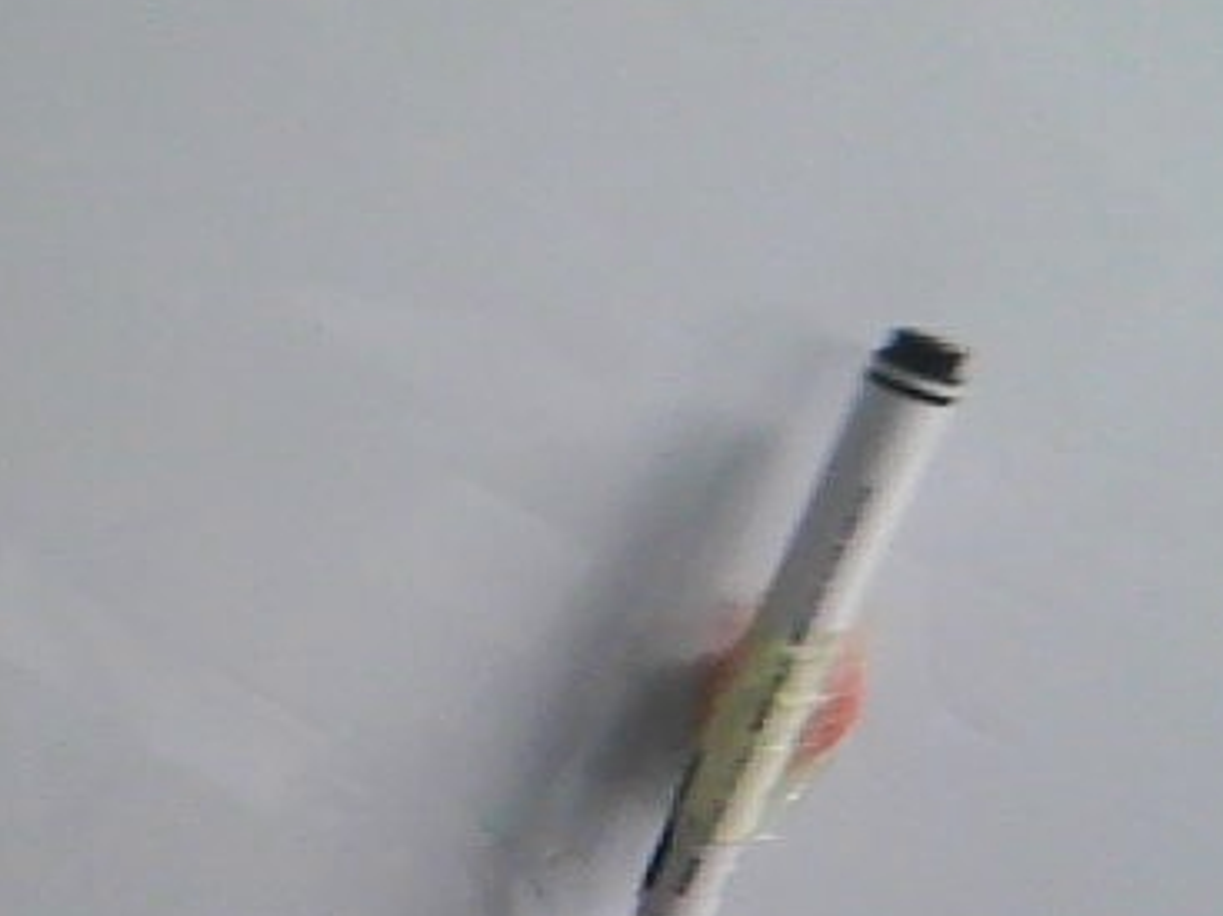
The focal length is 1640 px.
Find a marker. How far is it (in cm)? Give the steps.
Position in the image: (728, 794)
Edge pixels: (734, 660), (823, 698)
Size in pixels = √((823 − 734)² + (698 − 660)²) = 97 px
True size ≈ 1.7 cm
Depth = focal length × true size / size in pixels = 1640 × 1.7 / 97 = 28.7 cm
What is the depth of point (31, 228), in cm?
24.8
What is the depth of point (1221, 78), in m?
0.267
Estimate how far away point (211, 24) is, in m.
0.240
